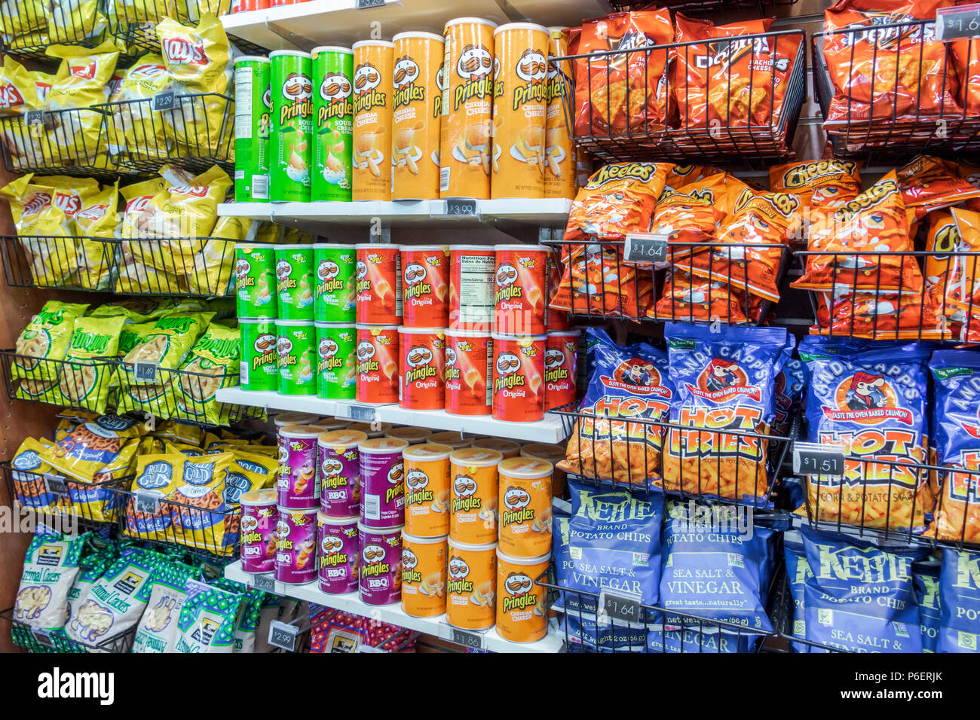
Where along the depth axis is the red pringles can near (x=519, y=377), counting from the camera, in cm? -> 116.9 cm
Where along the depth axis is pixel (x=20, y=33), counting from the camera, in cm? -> 169.4 cm
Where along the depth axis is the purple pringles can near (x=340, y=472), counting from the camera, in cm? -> 132.2 cm
